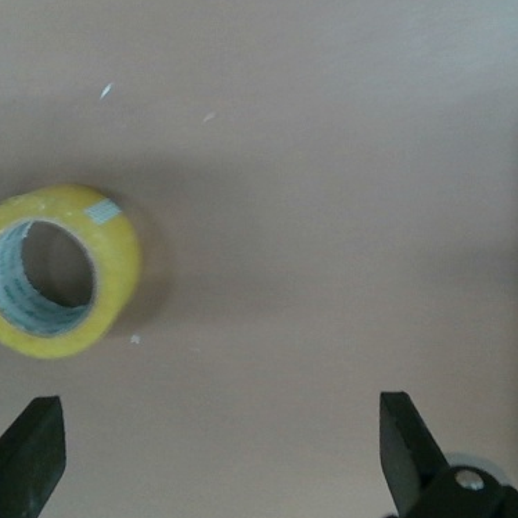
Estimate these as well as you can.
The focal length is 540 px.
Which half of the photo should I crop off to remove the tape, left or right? left
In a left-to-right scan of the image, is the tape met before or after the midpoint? before
